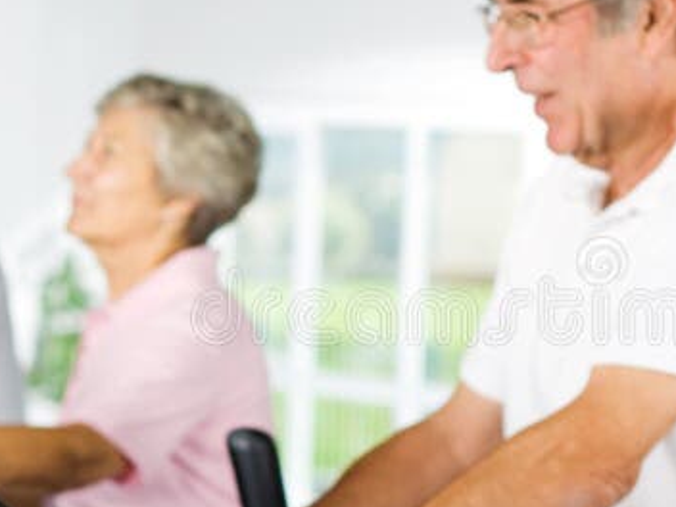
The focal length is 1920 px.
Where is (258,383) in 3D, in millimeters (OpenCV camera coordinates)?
(-123, 201, 2999)

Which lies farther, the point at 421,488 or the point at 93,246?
the point at 93,246

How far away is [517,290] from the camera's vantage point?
250 centimetres

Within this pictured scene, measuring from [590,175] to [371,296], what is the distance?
6.30 m

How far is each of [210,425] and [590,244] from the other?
2.81 ft

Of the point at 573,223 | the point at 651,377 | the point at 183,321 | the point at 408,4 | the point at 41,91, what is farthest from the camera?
the point at 41,91

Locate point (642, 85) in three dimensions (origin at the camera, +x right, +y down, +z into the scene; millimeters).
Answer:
(365, -202, 2294)

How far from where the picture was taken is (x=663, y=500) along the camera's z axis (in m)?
2.22

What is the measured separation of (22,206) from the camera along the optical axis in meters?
11.1

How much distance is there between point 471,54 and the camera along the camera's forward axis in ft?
29.5

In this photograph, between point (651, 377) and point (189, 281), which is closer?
point (651, 377)

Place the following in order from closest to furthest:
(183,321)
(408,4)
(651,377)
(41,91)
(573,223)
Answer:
(651,377), (573,223), (183,321), (408,4), (41,91)

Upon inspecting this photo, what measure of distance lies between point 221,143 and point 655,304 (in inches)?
45.8

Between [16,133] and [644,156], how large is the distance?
9.02 m

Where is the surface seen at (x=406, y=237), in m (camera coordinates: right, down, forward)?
(0.34, -0.08, 9.66)

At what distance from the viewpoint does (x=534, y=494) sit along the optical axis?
6.65ft

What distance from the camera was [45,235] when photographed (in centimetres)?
1112

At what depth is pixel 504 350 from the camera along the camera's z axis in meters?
2.54

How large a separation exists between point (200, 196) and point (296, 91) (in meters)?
6.93

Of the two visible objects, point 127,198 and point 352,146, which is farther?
point 352,146

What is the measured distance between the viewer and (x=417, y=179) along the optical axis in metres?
9.45

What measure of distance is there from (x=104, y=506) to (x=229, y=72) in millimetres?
7510

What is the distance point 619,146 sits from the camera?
2318mm
